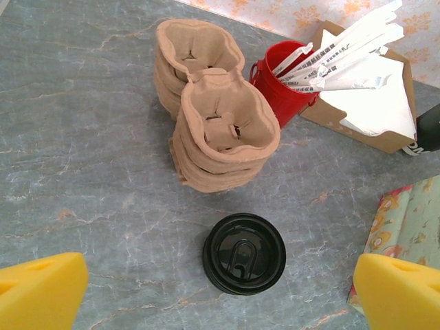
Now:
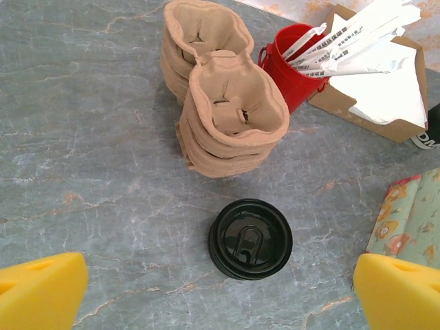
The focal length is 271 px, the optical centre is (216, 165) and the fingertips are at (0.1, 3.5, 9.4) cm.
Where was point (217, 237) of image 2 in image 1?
[211, 253]
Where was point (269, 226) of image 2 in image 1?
[262, 240]
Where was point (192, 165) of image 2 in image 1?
[186, 180]
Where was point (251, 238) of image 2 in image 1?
[245, 252]
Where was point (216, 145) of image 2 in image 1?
[208, 161]
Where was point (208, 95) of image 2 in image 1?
[200, 112]
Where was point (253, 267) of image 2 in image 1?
[247, 282]
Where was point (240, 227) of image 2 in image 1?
[234, 242]
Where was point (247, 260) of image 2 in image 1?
[242, 275]
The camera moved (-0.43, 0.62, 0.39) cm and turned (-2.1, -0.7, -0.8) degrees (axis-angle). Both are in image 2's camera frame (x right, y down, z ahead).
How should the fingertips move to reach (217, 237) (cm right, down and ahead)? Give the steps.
Same point in image 1: (211, 253)
Lens distortion: small
Corrected for the turn = (211, 253) rotated by (2.1, 0.7, 0.8) degrees = (213, 242)
Shift in y = 242 − 237 = 5 px, too small to triangulate
Depth by eye ≈ 29.9 cm
Right of the camera = (x − centre x) × depth / focal length = (217 − 216) × 29.9 / 271 = 0.1 cm
Down from the camera = (y − centre y) × depth / focal length = (237 − 165) × 29.9 / 271 = 7.9 cm
Offset = (right, down, depth) − fingertips = (0.1, 7.9, 29.9) − (0.1, 3.5, 9.4) = (0.0, 4.4, 20.5) cm
Is that point where the fingertips would close? no
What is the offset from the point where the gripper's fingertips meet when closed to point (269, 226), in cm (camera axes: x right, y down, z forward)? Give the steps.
Same point in image 1: (262, 240)
Lens distortion: small
Corrected for the turn = (262, 240) rotated by (2.1, 0.7, 0.8) degrees = (264, 230)
Shift in x = 264 − 269 = -5 px, too small to triangulate
Depth by eye ≈ 31.9 cm
Right of the camera = (x − centre x) × depth / focal length = (269 − 216) × 31.9 / 271 = 6.2 cm
Down from the camera = (y − centre y) × depth / focal length = (226 − 165) × 31.9 / 271 = 7.2 cm
Offset = (right, down, depth) − fingertips = (6.2, 7.2, 31.9) − (0.1, 3.5, 9.4) = (6.1, 3.7, 22.5) cm
Is that point where the fingertips would close? no
